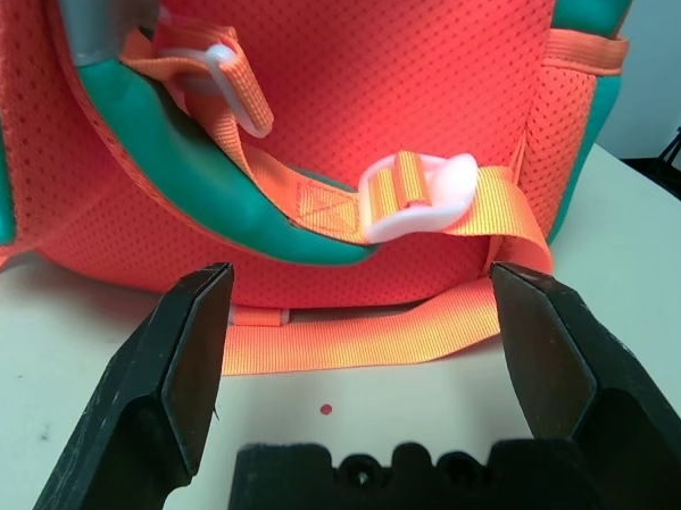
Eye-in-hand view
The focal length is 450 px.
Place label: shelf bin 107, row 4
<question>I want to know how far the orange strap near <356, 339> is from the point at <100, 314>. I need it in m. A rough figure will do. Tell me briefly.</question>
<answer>Around 0.11m, point to point.</answer>
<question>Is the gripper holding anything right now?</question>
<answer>No, its jaws are open with nothing clamped between them.</answer>
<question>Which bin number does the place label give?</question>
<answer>The label gives bin number 107.</answer>
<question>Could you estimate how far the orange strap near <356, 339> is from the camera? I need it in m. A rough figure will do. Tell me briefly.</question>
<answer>That's 0.19m.</answer>
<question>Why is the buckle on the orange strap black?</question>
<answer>The buckle isn't black; it is white.</answer>
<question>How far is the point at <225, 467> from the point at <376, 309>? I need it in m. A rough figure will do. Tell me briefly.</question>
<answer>It's about 0.09m.</answer>
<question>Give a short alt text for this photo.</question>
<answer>Open black gripper facing a bag on a table</answer>
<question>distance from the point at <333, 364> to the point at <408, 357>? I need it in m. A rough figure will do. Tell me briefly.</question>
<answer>Close to 0.03m.</answer>
